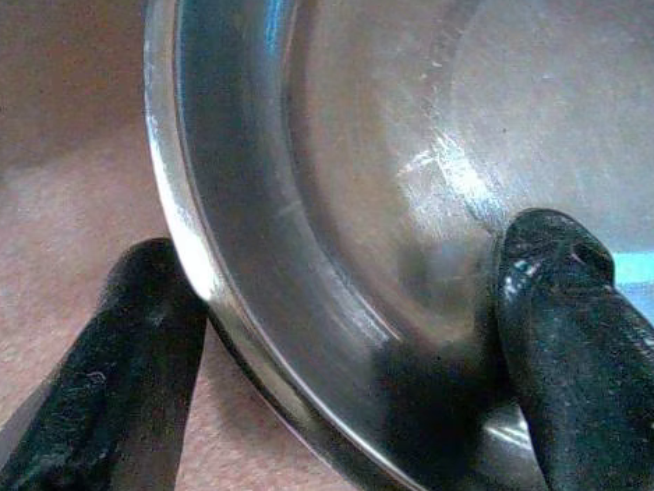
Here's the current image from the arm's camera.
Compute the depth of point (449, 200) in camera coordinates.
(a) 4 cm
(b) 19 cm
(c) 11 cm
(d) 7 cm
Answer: c
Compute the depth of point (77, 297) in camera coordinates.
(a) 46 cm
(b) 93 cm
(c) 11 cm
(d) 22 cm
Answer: c
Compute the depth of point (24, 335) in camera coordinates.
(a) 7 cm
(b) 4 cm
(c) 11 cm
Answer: c
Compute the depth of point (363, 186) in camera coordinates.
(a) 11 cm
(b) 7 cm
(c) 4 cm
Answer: a
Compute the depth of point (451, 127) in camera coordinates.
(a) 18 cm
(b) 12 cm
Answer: b
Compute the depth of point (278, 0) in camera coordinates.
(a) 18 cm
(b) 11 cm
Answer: b
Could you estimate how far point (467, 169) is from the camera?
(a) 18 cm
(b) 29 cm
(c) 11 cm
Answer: c
